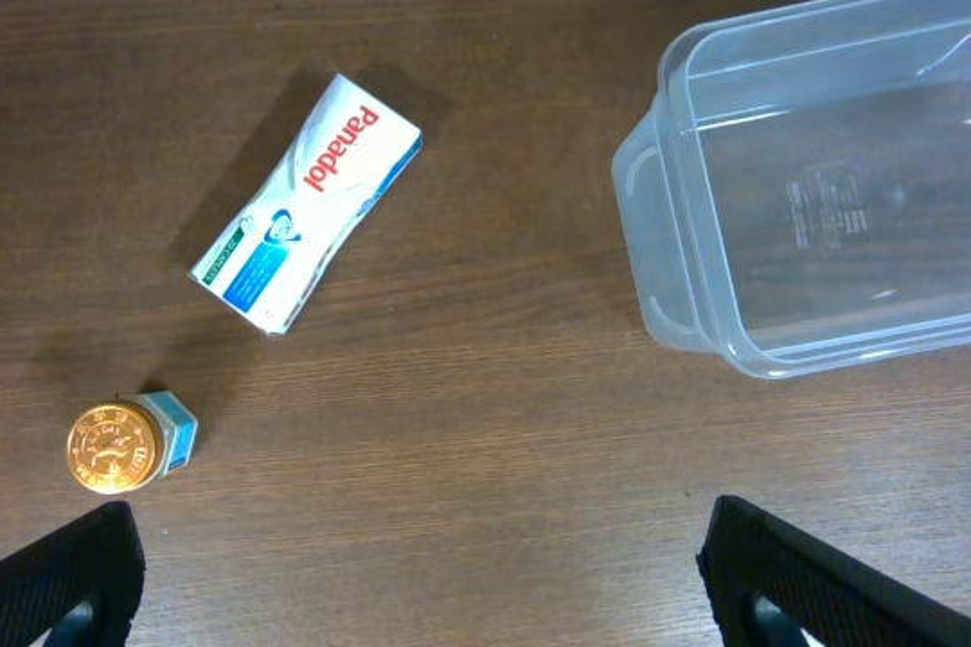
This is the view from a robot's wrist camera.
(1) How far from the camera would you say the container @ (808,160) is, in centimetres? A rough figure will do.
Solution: Approx. 31 centimeters
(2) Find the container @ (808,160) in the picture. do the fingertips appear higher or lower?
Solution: Lower
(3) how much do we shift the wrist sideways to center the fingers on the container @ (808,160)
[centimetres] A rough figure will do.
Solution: 20 centimeters to the right
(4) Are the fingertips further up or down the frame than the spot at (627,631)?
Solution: Up
